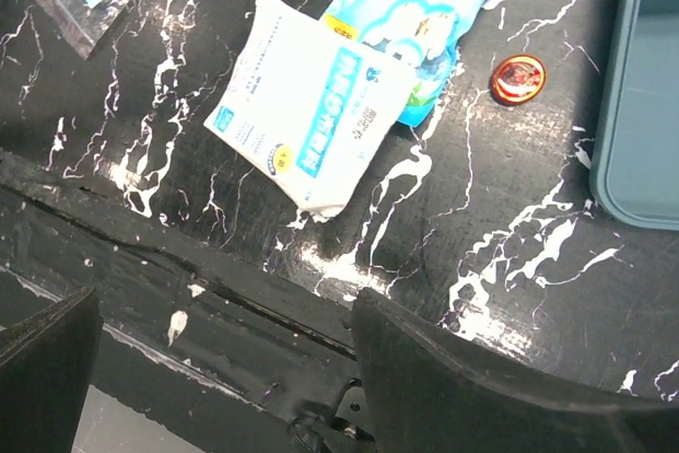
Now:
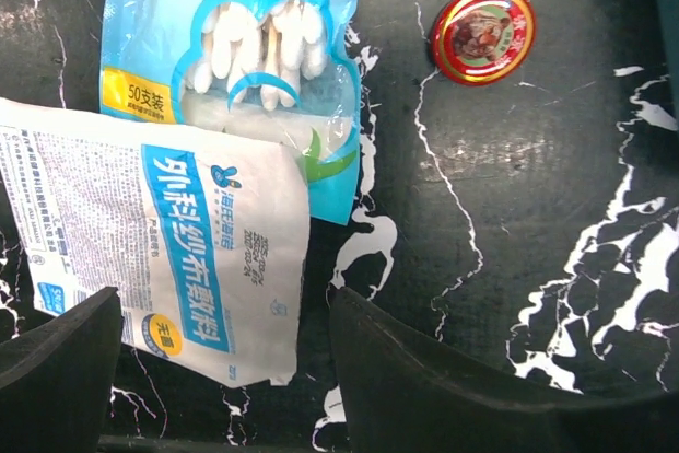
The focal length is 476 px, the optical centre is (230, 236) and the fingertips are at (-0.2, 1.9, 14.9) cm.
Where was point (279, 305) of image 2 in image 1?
[361, 154]
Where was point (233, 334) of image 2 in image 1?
[324, 167]
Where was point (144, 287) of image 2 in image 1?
[288, 126]
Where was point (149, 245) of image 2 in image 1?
[307, 102]
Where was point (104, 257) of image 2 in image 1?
[275, 102]
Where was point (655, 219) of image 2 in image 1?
[564, 214]
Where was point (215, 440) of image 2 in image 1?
[255, 262]
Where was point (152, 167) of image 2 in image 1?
[338, 59]
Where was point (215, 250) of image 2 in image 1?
[343, 115]
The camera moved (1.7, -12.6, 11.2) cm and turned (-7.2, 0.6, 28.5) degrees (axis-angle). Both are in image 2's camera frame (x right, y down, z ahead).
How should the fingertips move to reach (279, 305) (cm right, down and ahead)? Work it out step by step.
Match in image 1: (361, 154)
Lens distortion: small
Without the rotation = (361, 154) rotated by (7.2, -0.6, -28.5) degrees = (289, 39)
Shift in y = 39 - 305 = -266 px
Pixels from centre = 39 - 236 = -197 px
Depth = (focal length · move down - pixels from centre · move ahead) / shift = (476 · (-12.6) - (-197) · 11.2) / (-266) = (-5997.6 - (-2206.4)) / (-266) = -3791.2 / (-266) = 14.3 cm
Right of the camera = (x - centre x) · depth / focal length = (279 - 230) · 14.3 / 476 = 1.5 cm
Down from the camera = (y - centre y) · depth / focal length = (305 - 236) · 14.3 / 476 = 2.1 cm
Offset = (right, down, depth) - fingertips = (1.5, 2.1, 14.3) - (-0.2, 1.9, 14.9) = (1.7, 0.2, -0.6) cm
Between the fingers? yes
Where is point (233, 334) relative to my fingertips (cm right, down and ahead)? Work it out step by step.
Match in image 1: (324, 167)
Lens distortion: small
Without the rotation = (324, 167) rotated by (7.2, -0.6, -28.5) degrees = (261, 70)
Shift in y = 70 - 334 = -264 px
Pixels from centre = 70 - 236 = -166 px
Depth = (focal length · move down - pixels from centre · move ahead) / shift = (476 · (-12.6) - (-166) · 11.2) / (-264) = (-5997.6 - (-1859.2)) / (-264) = -4138.4 / (-264) = 15.7 cm
Right of the camera = (x - centre x) · depth / focal length = (233 - 230) · 15.7 / 476 = 0.1 cm
Down from the camera = (y - centre y) · depth / focal length = (334 - 236) · 15.7 / 476 = 3.2 cm
Offset = (right, down, depth) - fingertips = (0.1, 3.2, 15.7) - (-0.2, 1.9, 14.9) = (0.3, 1.3, 0.8) cm
Between the fingers? maybe
